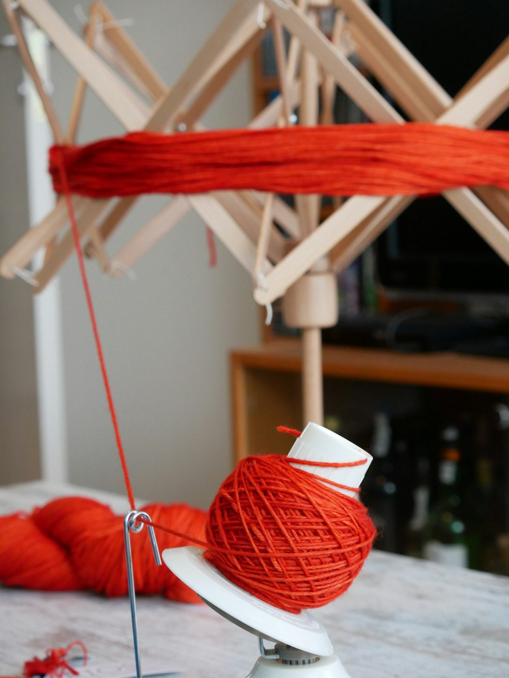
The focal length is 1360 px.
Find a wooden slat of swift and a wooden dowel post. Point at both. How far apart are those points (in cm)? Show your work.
Wooden slat of swift: at (316, 245), depth: about 113.7 cm
Wooden dowel post: at (312, 376), depth: about 123.8 cm
Difference in the image plane: about 11.2 cm
Depth difference = 123.8 - 113.7 = 10.1 cm
Distance = sqrt(difference in the image plane^2 + depth difference^2) = sqrt(11.2^2 + 10.1^2) = 15.1 cm
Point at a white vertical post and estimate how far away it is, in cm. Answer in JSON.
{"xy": [50, 295], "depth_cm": 271.7}
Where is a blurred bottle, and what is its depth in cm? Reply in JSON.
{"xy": [449, 510], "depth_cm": 225.9}
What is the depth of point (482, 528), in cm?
222.0
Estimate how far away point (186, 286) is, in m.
3.365
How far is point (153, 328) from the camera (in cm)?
335.2
